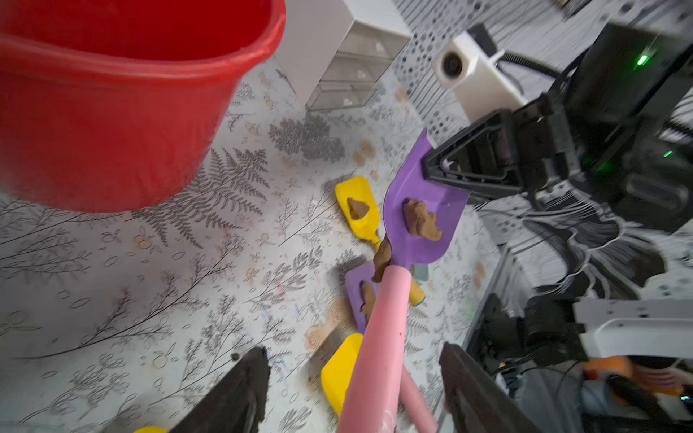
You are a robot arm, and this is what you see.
how far away is the point at column 486, row 39 from the camera in this shot
[1] 0.921 m [2] 0.438 m [3] 0.208 m
Answer:
3
which is nearer, the point at column 201, row 405 or the point at column 267, row 324
[1] the point at column 201, row 405 [2] the point at column 267, row 324
Answer:
1
From the camera's point of view, is the point at column 184, row 310 more than 0.09 m away?
[1] Yes [2] No
Answer:
1
Is the point at column 187, row 186 less than 0.5 m from the camera?
[1] No [2] Yes
Answer:
2
Let me know the depth of the point at column 198, row 306.
[1] 0.225 m [2] 0.155 m
Answer:
1
how far is it the point at column 184, row 310 to the point at column 486, row 39
[1] 0.158 m [2] 0.234 m [3] 0.511 m [4] 0.346 m
Answer:
4
What's the z-distance of the point at column 584, row 90 from the camera?
[1] 0.127 m [2] 0.198 m [3] 0.082 m
Answer:
2
